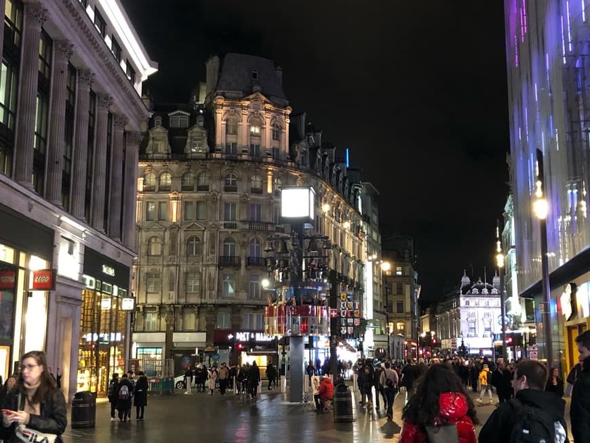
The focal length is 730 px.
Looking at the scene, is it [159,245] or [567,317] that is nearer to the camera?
[567,317]

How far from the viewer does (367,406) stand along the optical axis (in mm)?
29219

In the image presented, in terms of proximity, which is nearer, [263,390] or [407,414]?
[407,414]

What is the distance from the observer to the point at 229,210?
65438 millimetres

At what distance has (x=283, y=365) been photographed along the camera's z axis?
154 ft

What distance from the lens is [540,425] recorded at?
16.8ft

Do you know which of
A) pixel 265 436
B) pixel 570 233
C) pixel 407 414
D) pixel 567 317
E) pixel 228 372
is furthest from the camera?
pixel 228 372

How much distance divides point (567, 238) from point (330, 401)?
11.4 metres

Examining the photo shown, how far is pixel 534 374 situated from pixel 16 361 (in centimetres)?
2529

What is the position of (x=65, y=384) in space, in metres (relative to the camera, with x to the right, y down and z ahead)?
(-10.64, 7.54, 33.97)

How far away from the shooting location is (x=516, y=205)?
4922 cm

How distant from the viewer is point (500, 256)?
148 feet

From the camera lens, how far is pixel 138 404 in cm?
2483

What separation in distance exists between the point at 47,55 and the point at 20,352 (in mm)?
12949

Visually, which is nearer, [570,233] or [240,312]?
[570,233]

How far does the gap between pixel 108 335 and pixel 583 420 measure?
37.2m

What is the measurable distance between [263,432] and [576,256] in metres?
14.5

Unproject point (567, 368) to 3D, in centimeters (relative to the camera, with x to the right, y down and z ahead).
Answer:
(1325, 715, 3559)

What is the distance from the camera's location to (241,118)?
217 ft

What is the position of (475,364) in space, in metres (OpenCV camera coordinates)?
(11.13, 8.85, 45.31)

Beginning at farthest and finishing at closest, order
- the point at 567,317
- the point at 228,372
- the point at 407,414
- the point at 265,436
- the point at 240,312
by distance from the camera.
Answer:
the point at 240,312 > the point at 228,372 > the point at 567,317 > the point at 265,436 > the point at 407,414

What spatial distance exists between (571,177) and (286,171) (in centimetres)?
4121

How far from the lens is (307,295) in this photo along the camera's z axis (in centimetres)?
3334
